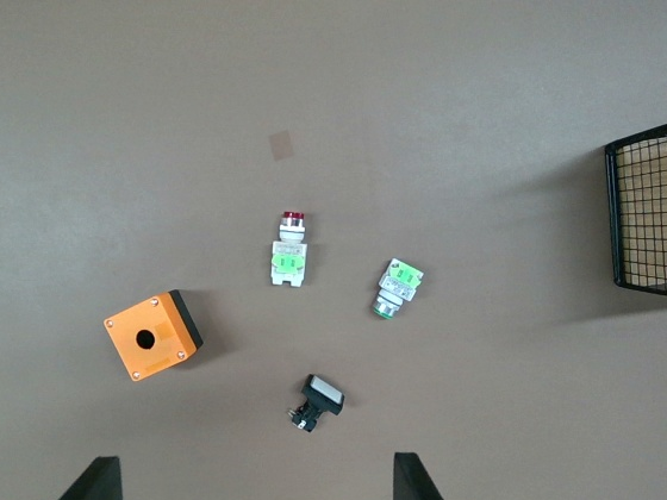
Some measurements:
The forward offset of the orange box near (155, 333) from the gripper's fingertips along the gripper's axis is 34.1 cm.
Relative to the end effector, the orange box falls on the left.
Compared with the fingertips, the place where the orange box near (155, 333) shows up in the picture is higher.
